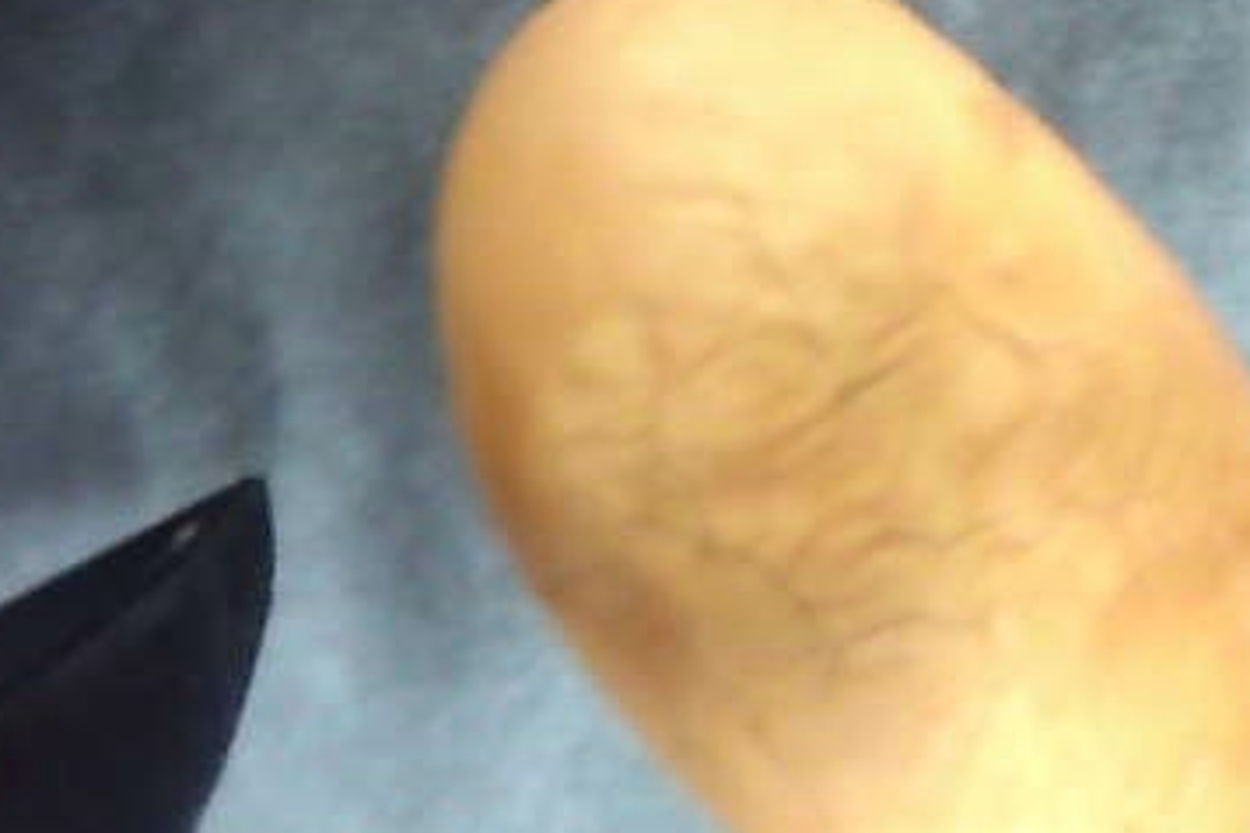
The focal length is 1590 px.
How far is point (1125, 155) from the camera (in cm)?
17.9
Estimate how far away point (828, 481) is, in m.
0.108
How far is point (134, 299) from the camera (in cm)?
14.1
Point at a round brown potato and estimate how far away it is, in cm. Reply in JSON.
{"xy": [877, 460], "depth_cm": 10.9}
